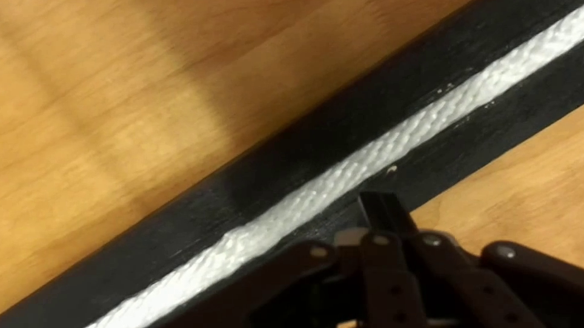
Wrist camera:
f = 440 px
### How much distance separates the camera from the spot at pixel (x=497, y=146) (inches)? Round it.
~8 inches

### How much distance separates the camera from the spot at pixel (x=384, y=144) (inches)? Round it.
~8 inches

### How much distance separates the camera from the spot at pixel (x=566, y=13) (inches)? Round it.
~8 inches

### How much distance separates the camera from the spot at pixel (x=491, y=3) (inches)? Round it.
~8 inches

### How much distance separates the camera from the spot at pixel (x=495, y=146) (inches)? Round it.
~8 inches

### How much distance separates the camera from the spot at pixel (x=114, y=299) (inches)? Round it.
~9 inches

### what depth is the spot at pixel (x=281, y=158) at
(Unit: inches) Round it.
~8 inches

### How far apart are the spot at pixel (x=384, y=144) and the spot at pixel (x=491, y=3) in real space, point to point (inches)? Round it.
~3 inches

